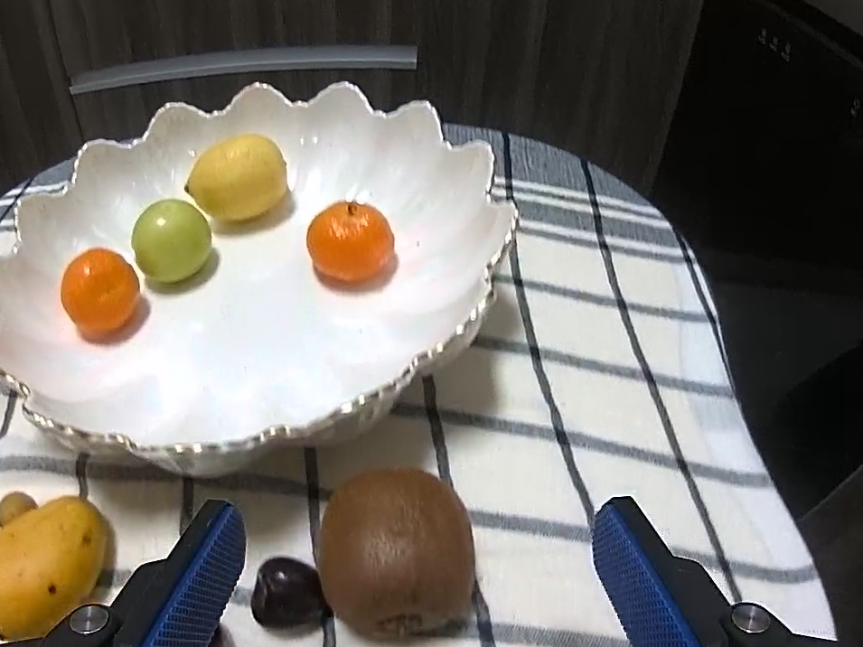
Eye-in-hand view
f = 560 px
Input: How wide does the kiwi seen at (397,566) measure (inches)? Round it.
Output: 2
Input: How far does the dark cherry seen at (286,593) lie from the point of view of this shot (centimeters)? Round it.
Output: 18
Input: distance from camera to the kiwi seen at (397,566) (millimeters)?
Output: 170
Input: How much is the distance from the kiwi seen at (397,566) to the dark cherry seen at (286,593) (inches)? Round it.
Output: 2
